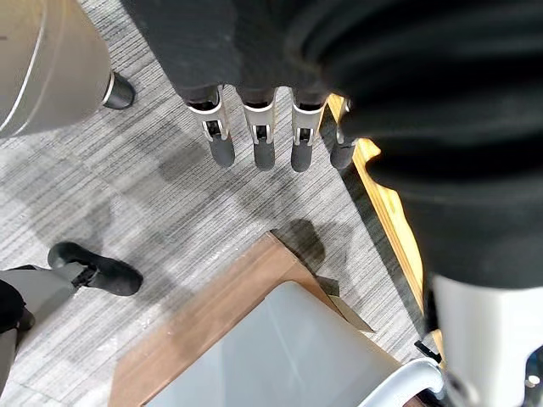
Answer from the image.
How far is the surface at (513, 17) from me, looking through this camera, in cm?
3.7cm

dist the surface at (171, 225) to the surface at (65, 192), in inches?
8.0in

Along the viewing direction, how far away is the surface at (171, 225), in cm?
57.8cm

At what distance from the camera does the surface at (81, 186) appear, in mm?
506mm

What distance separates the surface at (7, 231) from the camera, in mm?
480mm

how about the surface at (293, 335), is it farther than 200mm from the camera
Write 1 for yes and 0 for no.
1

